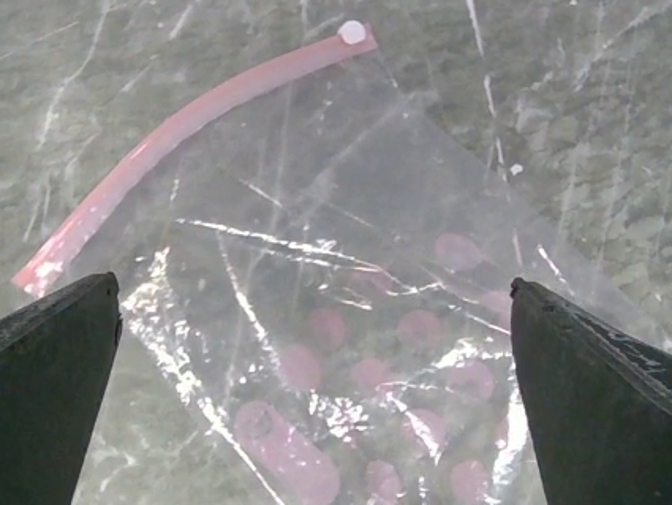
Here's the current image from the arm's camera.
Point to the bag. -> (369, 350)
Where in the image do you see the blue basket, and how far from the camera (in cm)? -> I can't spot any blue basket.
How far does the camera sit from the spot at pixel (196, 78)? Reply in plain English. -> About 41.5 cm from the camera.
From where this photo was taken, how far away is the spot at pixel (471, 265)? Reply in plain English. -> 41.8 cm, roughly.
